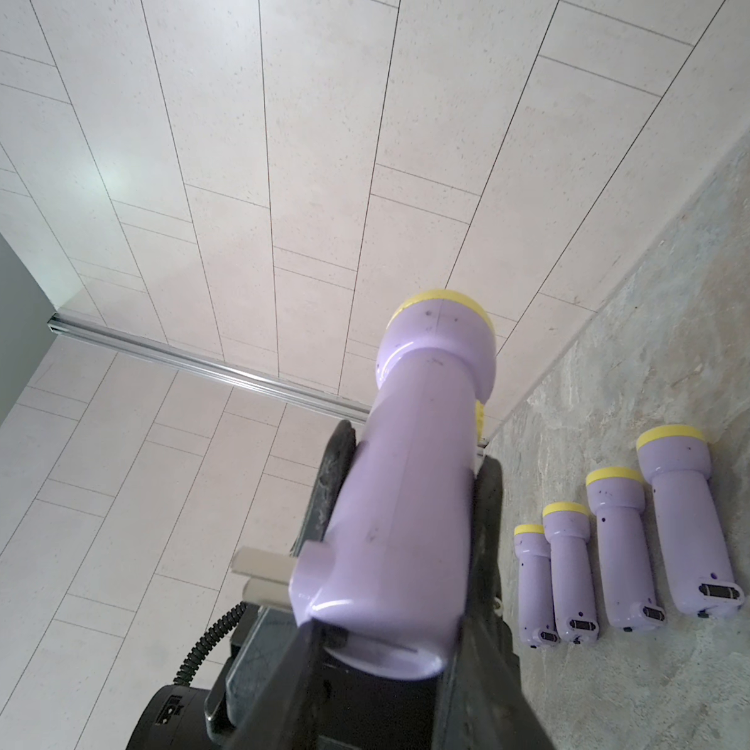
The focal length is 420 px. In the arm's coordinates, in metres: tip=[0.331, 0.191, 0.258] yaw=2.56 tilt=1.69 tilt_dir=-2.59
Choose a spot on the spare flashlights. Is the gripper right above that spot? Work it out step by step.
Spare flashlights: pixel (624, 550)
Spot straight below the gripper: right of the picture
Gap right in the picture ~ -0.016 m
Gap up in the picture ~ 0.259 m
Picture right, in the arm's axes = (cos(yaw), sin(yaw)) = (cos(2.56), sin(2.56)) = (-0.836, 0.549)
Picture up, in the arm's axes = (-sin(yaw), cos(yaw)) = (-0.549, -0.836)
Move = gap right * picture right + gap up * picture up = -0.016 * (-0.836, 0.549) + 0.259 * (-0.549, -0.836) = (-0.129, -0.225) m
Target = tip + move = (0.331, 0.191) + (-0.129, -0.225) = (0.202, -0.034) m
Length of the move = sqrt((-0.129)**2 + (-0.225)**2) = 0.259 m
Lined up (within 0.02 m)? 0.259 >= 0.02, so no
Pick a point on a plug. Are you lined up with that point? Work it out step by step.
Plug: pixel (313, 559)
Spot straight below the gripper: right of the picture
Gap right in the picture ~ 0.010 m (measured parallel to the ground, though from here the point appears left of the landing spot)
Gap up in the picture ~ 0.003 m
Picture right, in the arm's axes = (cos(yaw), sin(yaw)) = (cos(2.56), sin(2.56)) = (-0.836, 0.549)
Picture up, in the arm's axes = (-sin(yaw), cos(yaw)) = (-0.549, -0.836)
Move = gap right * picture right + gap up * picture up = 0.010 * (-0.836, 0.549) + 0.003 * (-0.549, -0.836) = (-0.010, 0.003) m
Target = tip + move = (0.331, 0.191) + (-0.010, 0.003) = (0.321, 0.194) m
Length of the move = sqrt((-0.010)**2 + 0.003**2) = 0.010 m
Lined up (within 0.02 m)? 0.010 < 0.02, so yes
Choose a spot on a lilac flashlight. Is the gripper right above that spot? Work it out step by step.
Lilac flashlight: pixel (413, 494)
Spot straight below the gripper: right of the picture
Gap right in the picture ~ 0.028 m (measured parallel to the ground, though from here the point appears left of the landing spot)
Gap up in the picture ~ 0.012 m
Picture right, in the arm's axes = (cos(yaw), sin(yaw)) = (cos(2.56), sin(2.56)) = (-0.836, 0.549)
Picture up, in the arm's axes = (-sin(yaw), cos(yaw)) = (-0.549, -0.836)
Move = gap right * picture right + gap up * picture up = 0.028 * (-0.836, 0.549) + 0.012 * (-0.549, -0.836) = (-0.030, 0.005) m
Target = tip + move = (0.331, 0.191) + (-0.030, 0.005) = (0.301, 0.196) m
Length of the move = sqrt((-0.030)**2 + 0.005**2) = 0.030 m
Lined up (within 0.02 m)? 0.030 >= 0.02, so no
